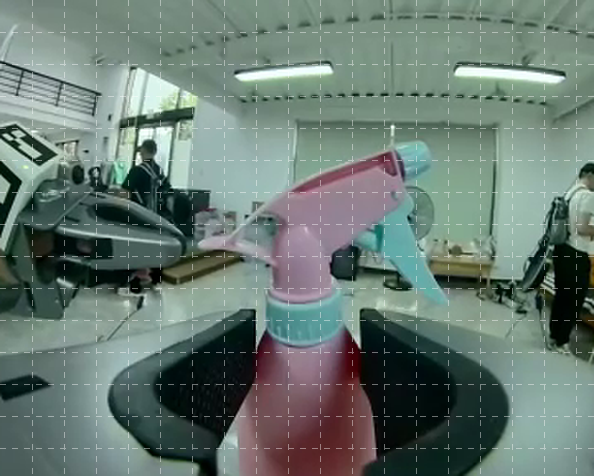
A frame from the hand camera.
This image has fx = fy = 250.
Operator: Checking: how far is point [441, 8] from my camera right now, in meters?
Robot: ~1.30 m
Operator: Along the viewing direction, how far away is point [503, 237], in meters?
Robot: ~3.11 m
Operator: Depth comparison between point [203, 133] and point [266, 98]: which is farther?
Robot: point [203, 133]
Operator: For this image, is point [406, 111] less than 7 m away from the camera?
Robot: yes
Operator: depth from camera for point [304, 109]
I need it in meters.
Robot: ~3.91 m
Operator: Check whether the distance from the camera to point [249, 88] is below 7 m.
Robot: yes
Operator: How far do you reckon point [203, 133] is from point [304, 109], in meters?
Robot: ~2.22 m
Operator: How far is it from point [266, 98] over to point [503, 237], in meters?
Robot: ~4.60 m
